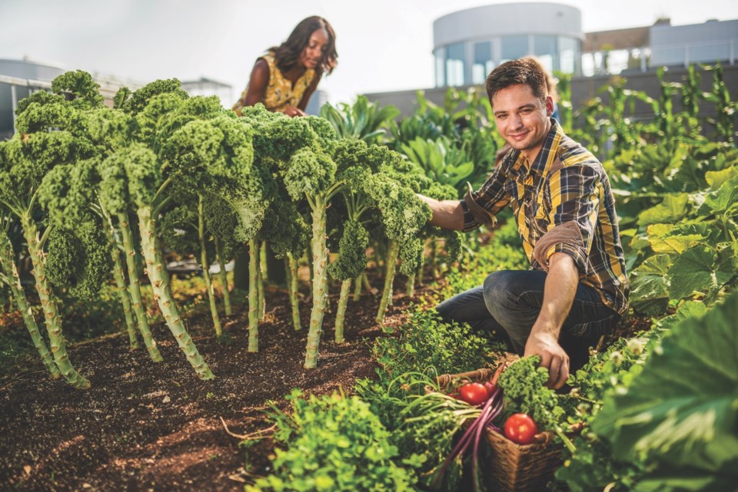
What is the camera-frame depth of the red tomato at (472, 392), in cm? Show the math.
Opposite edges: (458, 394), (489, 394)
Real size across the view ≈ 10.3 cm
Size in the image = 489 - 458 = 31 px
Focal length ≈ 570 px
Distance = focal length * real size / size in the image = 570 * 10.3 / 31 = 189.4 cm
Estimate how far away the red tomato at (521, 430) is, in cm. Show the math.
Opposite edges: (503, 429), (538, 429)
Real size across the view ≈ 9.9 cm
Size in the image = 538 - 503 = 35 px
Distance = focal length * real size / size in the image = 570 * 9.9 / 35 = 161.2 cm
